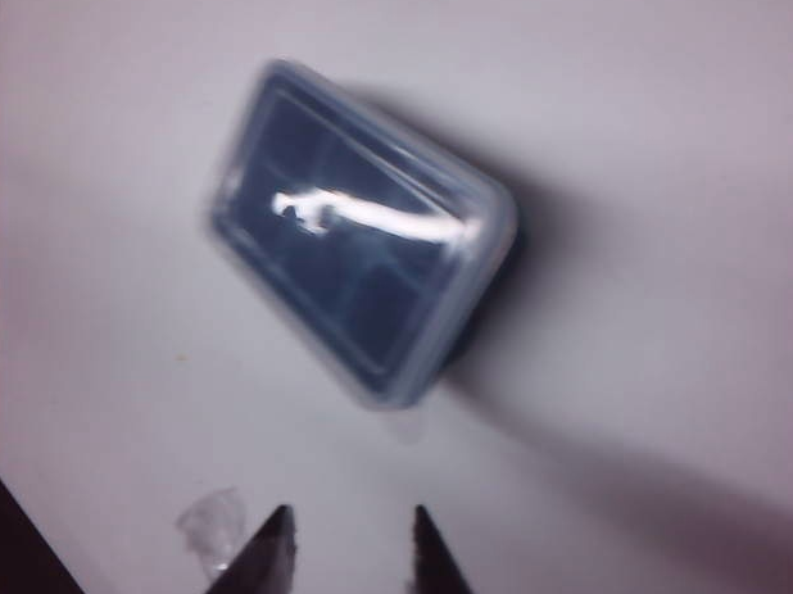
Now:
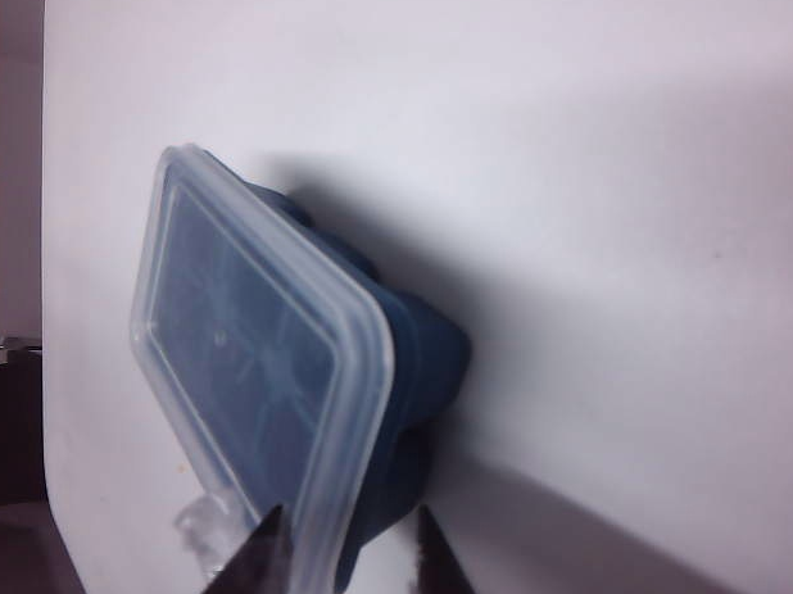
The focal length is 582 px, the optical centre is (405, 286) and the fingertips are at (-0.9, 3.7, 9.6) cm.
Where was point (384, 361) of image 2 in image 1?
[508, 231]
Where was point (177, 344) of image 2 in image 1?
[263, 221]
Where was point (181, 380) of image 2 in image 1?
[265, 251]
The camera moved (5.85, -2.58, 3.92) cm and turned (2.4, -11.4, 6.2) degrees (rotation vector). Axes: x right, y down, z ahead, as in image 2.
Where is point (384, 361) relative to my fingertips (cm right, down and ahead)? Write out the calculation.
Same point in image 1: (508, 231)
Lens distortion: small
Corrected for the turn = (508, 231) rotated by (-2.4, 11.4, -6.2) degrees = (627, 235)
Shift in x = 627 - 384 = 243 px
Pixels from centre = 627 - 405 = 222 px
Depth = (focal length * move right - pixels from centre * move ahead) / shift = (582 * 5.85 - 222 * 3.92) / 243 = (3404.7 - 870.24) / 243 = 2534.46 / 243 = 10.4 cm
Right of the camera = (x - centre x) * depth / focal length = (384 - 405) * 10.4 / 582 = -0.4 cm
Down from the camera = (y - centre y) * depth / focal length = (361 - 286) * 10.4 / 582 = 1.3 cm
From the fingertips = (right, down, depth) - fingertips = (-0.4, 1.3, 10.4) - (-0.9, 3.7, 9.6) = (0.5, -2.4, 0.8) cm
If I closed now, would that point be between the fingertips? no
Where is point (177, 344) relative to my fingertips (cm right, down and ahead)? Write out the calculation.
Same point in image 1: (263, 221)
Lens distortion: small
Corrected for the turn = (263, 221) rotated by (-2.4, 11.4, -6.2) degrees = (377, 256)
Shift in x = 377 - 177 = 200 px
Pixels from centre = 377 - 405 = -28 px
Depth = (focal length * move right - pixels from centre * move ahead) / shift = (582 * 5.85 - (-28) * 3.92) / 200 = (3404.7 - (-109.76)) / 200 = 3514.46 / 200 = 17.6 cm
Right of the camera = (x - centre x) * depth / focal length = (177 - 405) * 17.6 / 582 = -6.9 cm
Down from the camera = (y - centre y) * depth / focal length = (344 - 286) * 17.6 / 582 = 1.8 cm
From the fingertips = (right, down, depth) - fingertips = (-6.9, 1.8, 17.6) - (-0.9, 3.7, 9.6) = (-6.0, -1.9, 8.0) cm
If I closed now, would that point be between the fingertips? no
